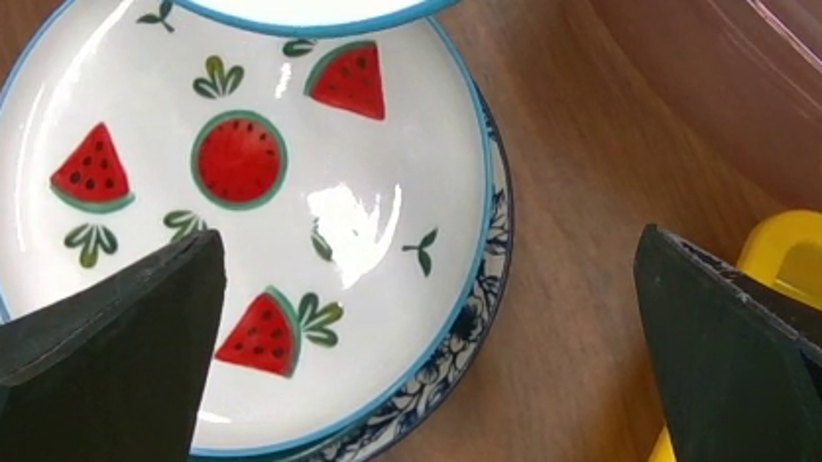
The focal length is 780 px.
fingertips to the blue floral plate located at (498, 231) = 169 millimetres
